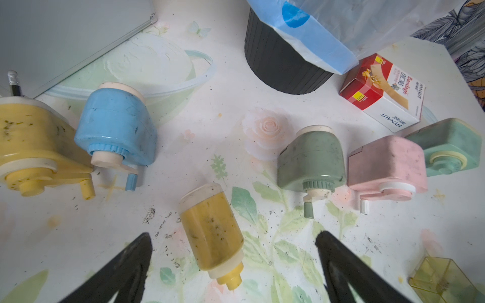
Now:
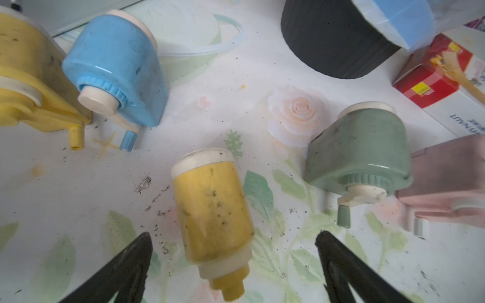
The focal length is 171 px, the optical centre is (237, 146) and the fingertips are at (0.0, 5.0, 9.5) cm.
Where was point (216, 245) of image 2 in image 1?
[219, 255]
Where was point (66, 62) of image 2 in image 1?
[79, 137]
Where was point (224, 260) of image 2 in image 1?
[225, 263]
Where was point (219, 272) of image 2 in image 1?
[223, 272]
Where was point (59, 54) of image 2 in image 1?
[61, 122]
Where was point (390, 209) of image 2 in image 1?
[343, 196]
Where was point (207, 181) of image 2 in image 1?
[206, 212]
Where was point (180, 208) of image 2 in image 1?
[190, 234]
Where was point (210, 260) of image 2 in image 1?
[216, 266]
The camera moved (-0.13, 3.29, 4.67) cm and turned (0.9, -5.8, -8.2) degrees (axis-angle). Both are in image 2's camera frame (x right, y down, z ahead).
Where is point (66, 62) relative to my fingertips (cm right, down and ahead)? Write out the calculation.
Same point in image 1: (79, 137)
Lens distortion: small
With the camera's turn undone = (79, 137) rotated by (-0.9, 5.8, 8.2) degrees = (111, 121)
Disparity in y = 121 - 62 = 59 px
Pixels from centre = 121 - 146 = -25 px
Depth = (focal length * move down - pixels from centre * move ahead) / disparity = (171 * 3.29 - (-25) * 4.67) / 59 = (562.59 - (-116.75)) / 59 = 679.34 / 59 = 11.5 cm
Right of the camera: about -11.6 cm
Down from the camera: about -5.3 cm
From the fingertips = (right, down, depth) - fingertips = (-11.6, -5.3, 11.5) - (0.0, 5.0, 9.5) = (-11.6, -10.3, 2.0) cm
If I closed now, would that point be between the fingertips? no
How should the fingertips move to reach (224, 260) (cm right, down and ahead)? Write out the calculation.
Same point in image 1: (225, 263)
Lens distortion: small
With the camera's turn undone = (225, 263) rotated by (-0.9, 5.8, 8.2) degrees = (225, 264)
Disparity in y = 264 - 260 = 4 px, too small to triangulate
Depth by eye: about 9.4 cm
Right of the camera: about -0.7 cm
Down from the camera: about 5.9 cm
From the fingertips = (right, down, depth) - fingertips = (-0.7, 5.9, 9.4) - (0.0, 5.0, 9.5) = (-0.7, 0.9, -0.1) cm
If I closed now, would that point be between the fingertips? yes
